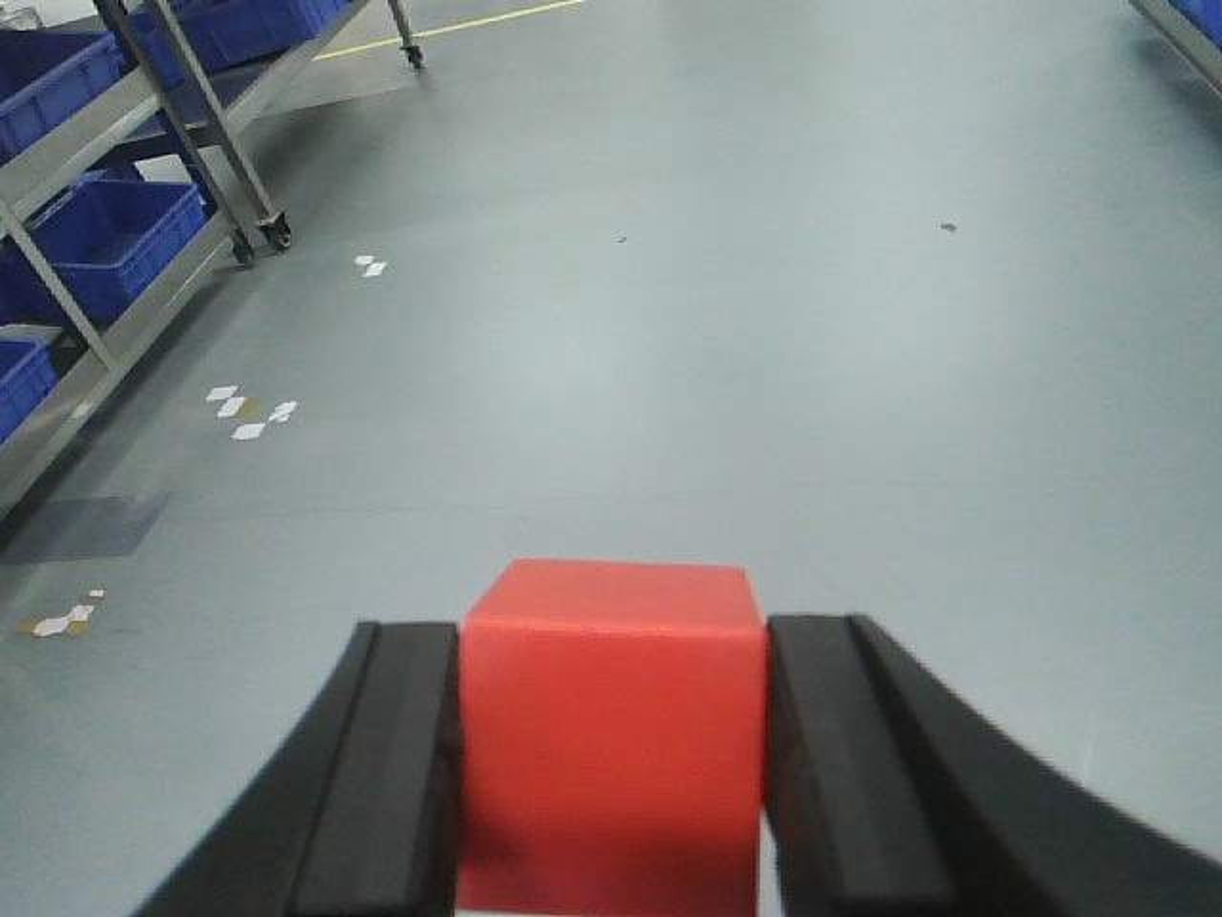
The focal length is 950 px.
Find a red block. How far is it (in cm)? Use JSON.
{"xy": [613, 677], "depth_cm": 10.3}
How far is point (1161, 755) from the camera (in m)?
1.088
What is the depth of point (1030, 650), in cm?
119.2
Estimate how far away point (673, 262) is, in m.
2.160
